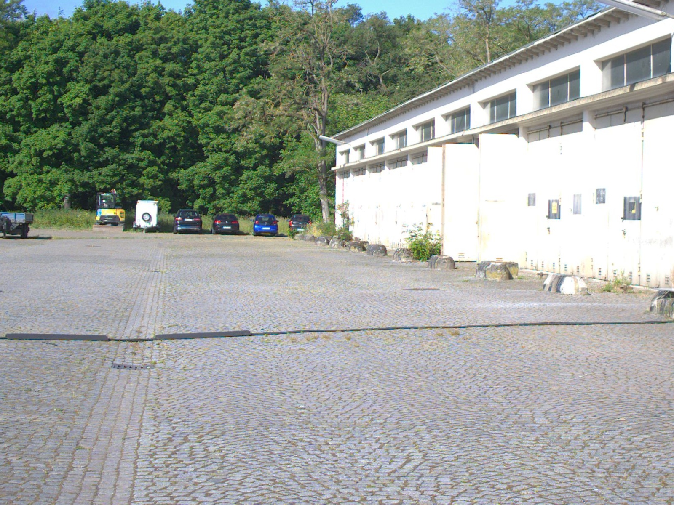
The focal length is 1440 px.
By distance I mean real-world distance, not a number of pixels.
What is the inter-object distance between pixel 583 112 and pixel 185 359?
19174 mm

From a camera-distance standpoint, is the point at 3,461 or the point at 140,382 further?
the point at 140,382

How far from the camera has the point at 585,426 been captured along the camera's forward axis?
10.5 m

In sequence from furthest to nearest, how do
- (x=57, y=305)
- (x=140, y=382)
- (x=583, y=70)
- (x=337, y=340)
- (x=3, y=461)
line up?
(x=583, y=70) → (x=57, y=305) → (x=337, y=340) → (x=140, y=382) → (x=3, y=461)

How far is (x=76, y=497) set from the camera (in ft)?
25.9

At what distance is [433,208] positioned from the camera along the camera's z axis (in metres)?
53.8

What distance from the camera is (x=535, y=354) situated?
15.5 metres

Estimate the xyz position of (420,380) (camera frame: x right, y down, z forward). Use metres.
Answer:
(0.77, 1.18, 13.37)

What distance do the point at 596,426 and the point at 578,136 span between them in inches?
960

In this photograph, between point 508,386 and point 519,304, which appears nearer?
point 508,386

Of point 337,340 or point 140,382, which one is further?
point 337,340

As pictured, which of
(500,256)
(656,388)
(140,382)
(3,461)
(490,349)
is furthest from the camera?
(500,256)

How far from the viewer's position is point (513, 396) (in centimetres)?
1222

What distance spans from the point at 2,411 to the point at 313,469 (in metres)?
3.34

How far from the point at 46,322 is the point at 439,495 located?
12.5 meters

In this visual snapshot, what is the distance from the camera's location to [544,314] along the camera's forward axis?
21.5 meters

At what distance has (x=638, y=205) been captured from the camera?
29557 mm

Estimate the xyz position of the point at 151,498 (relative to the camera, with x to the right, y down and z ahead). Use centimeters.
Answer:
(-102, 135, 797)

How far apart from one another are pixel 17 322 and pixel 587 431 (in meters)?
11.0

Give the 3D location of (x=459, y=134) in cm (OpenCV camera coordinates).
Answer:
(420, -402, 4941)

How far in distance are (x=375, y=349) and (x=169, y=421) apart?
229 inches

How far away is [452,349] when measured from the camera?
16272 millimetres

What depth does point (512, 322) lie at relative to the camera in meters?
19.8
